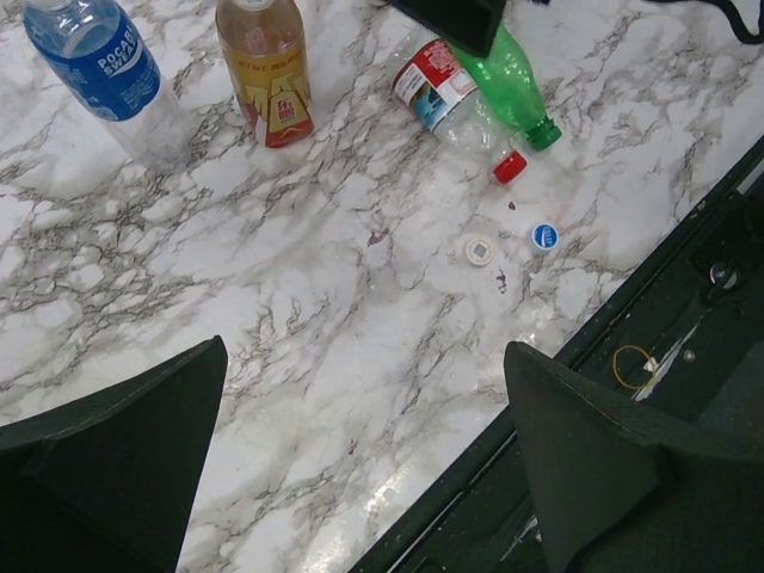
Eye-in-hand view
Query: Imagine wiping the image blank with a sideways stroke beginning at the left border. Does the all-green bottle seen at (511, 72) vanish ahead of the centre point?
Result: No
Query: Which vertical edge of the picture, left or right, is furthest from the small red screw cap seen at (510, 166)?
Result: Left
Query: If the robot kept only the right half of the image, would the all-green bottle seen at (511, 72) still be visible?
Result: Yes
